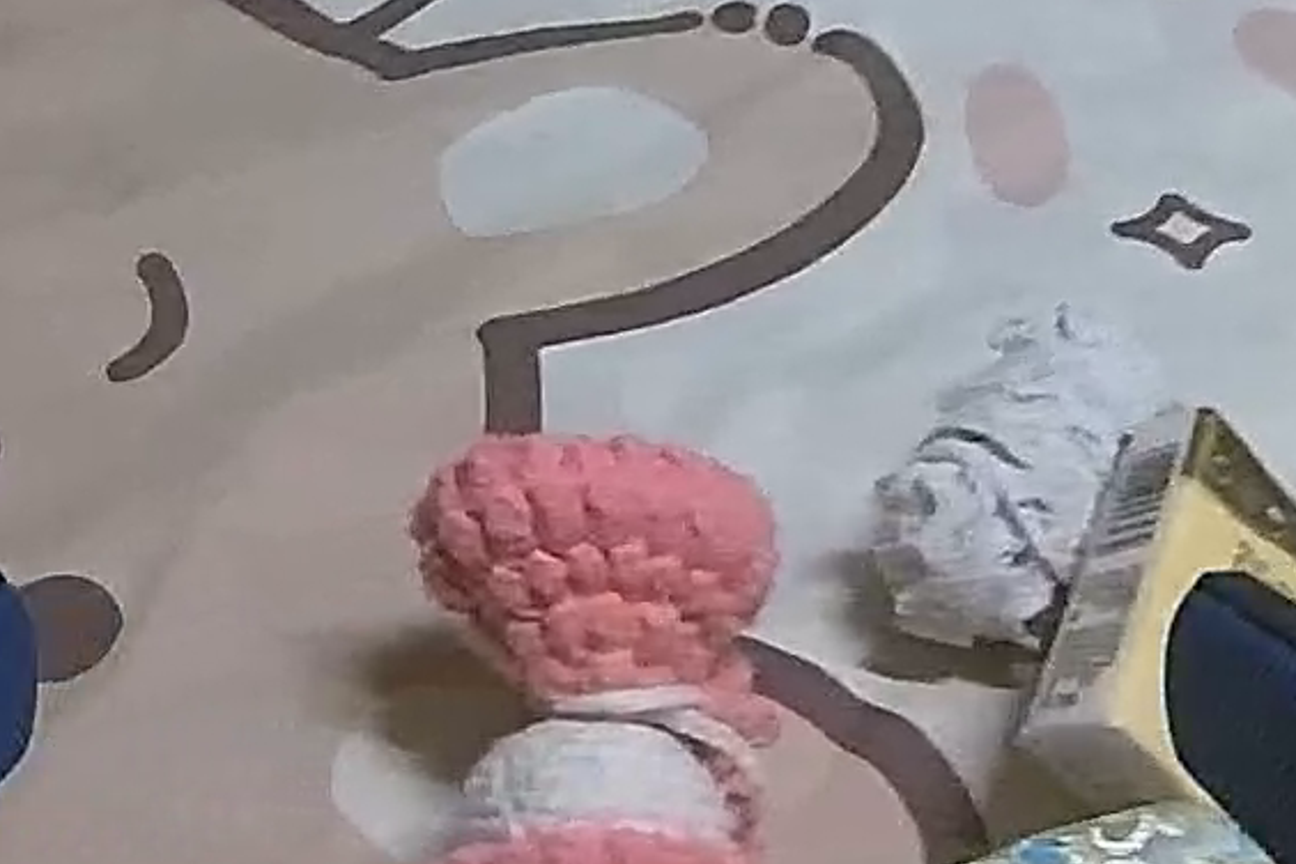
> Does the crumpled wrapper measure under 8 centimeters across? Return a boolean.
True
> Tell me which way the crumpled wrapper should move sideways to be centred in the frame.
Left.
